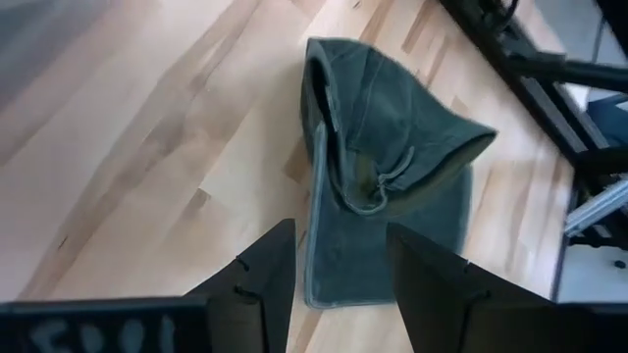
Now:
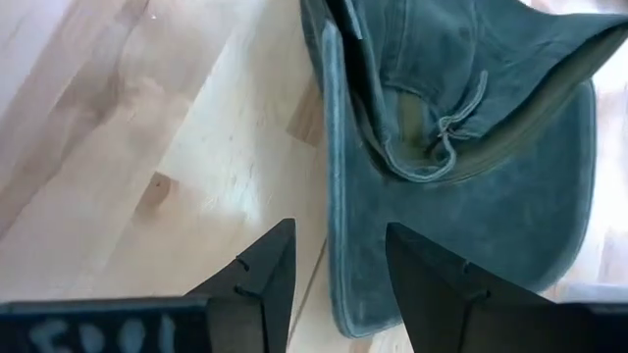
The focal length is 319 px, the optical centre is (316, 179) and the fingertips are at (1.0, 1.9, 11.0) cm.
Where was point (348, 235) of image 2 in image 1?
[316, 242]
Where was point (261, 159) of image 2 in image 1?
[264, 187]
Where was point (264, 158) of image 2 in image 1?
[266, 187]
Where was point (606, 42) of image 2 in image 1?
[482, 142]
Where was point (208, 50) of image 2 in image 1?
[238, 112]
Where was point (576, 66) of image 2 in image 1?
[464, 153]
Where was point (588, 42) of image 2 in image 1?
[472, 140]
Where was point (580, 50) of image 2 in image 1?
[468, 144]
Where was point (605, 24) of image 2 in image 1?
[481, 131]
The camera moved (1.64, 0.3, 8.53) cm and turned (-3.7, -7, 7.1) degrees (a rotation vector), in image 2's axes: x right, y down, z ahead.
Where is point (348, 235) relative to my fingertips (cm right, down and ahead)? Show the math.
Same point in image 1: (316, 242)
Lens distortion: small
Corrected for the turn = (316, 242) rotated by (3.7, 7, -7.1) degrees = (361, 218)
Parallax in y = 218 - 235 = -17 px
Pixels from centre = 218 - 179 = 39 px
Depth = (focal length * move down - pixels from centre * move ahead) / parallax = (319 * 0.3 - 39 * 8.53) / (-17) = (95.7 - 332.67) / (-17) = -236.97 / (-17) = 13.9 cm
Right of the camera = (x - centre x) * depth / focal length = (348 - 316) * 13.9 / 319 = 1.4 cm
Down from the camera = (y - centre y) * depth / focal length = (235 - 179) * 13.9 / 319 = 2.4 cm
Offset = (right, down, depth) - fingertips = (1.4, 2.4, 13.9) - (1.0, 1.9, 11.0) = (0.4, 0.5, 2.9) cm
Between the fingers? no
